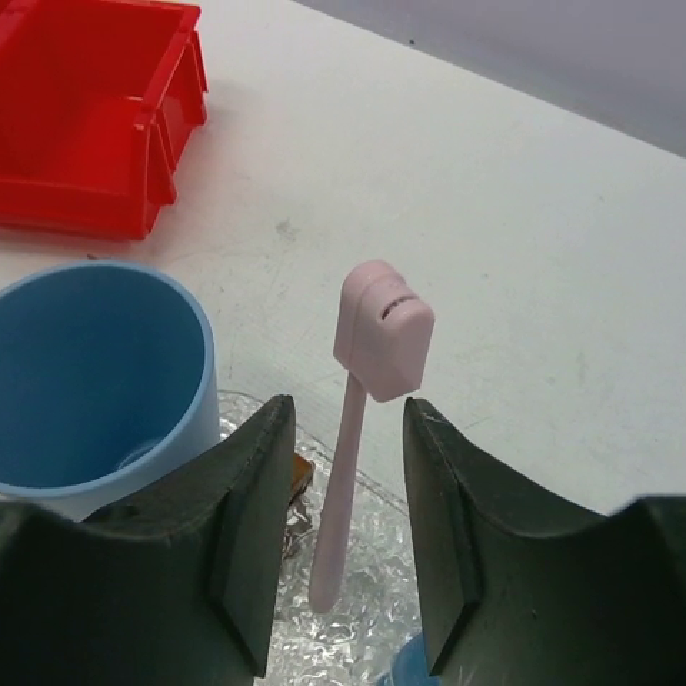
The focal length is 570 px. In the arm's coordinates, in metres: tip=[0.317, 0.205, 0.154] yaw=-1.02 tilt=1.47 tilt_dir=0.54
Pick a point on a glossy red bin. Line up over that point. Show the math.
Glossy red bin: at (55, 110)
Going straight down, the gripper lands at: (347, 411)
Offset right in the picture ≈ -0.221 m
Offset up in the picture ≈ 0.315 m
Picture right, in the arm's axes = (cos(yaw), sin(yaw)) = (cos(-1.02), sin(-1.02)) = (0.523, -0.852)
Picture up, in the arm's axes = (-sin(yaw), cos(yaw)) = (0.852, 0.523)
Move = offset right * picture right + offset up * picture up = -0.221 * (0.523, -0.852) + 0.315 * (0.852, 0.523) = (0.153, 0.353) m
Target = tip + move = (0.317, 0.205) + (0.153, 0.353) = (0.470, 0.558) m
Distance to move = sqrt(0.153^2 + 0.353^2) = 0.385 m
Already lined up (within 0.02 m)? 0.385 >= 0.02, so no
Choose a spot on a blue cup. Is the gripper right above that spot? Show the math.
Blue cup: at (73, 393)
Going straight down, the gripper lands at: (347, 411)
Offset right in the picture ≈ -0.114 m
Offset up in the picture ≈ 0.046 m
Picture right, in the arm's axes = (cos(yaw), sin(yaw)) = (cos(-1.02), sin(-1.02)) = (0.523, -0.852)
Picture up, in the arm's axes = (-sin(yaw), cos(yaw)) = (0.852, 0.523)
Move = offset right * picture right + offset up * picture up = -0.114 * (0.523, -0.852) + 0.046 * (0.852, 0.523) = (-0.020, 0.121) m
Target = tip + move = (0.317, 0.205) + (-0.020, 0.121) = (0.297, 0.326) m
Distance to move = sqrt((-0.020)^2 + 0.121^2) = 0.123 m
Lined up (within 0.02 m)? 0.123 >= 0.02, so no
